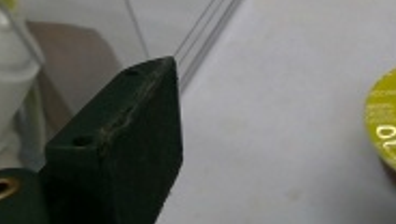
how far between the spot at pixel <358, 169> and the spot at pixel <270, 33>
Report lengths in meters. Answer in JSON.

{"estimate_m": 0.088}

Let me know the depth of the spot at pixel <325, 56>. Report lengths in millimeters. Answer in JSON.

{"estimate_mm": 223}

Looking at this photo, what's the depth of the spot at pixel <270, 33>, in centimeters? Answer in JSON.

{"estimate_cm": 23.9}

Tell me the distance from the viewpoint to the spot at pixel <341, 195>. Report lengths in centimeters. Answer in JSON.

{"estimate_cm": 18.0}

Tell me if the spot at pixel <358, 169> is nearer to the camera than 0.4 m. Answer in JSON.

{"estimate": true}

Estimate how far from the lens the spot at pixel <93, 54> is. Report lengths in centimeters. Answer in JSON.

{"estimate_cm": 16.4}

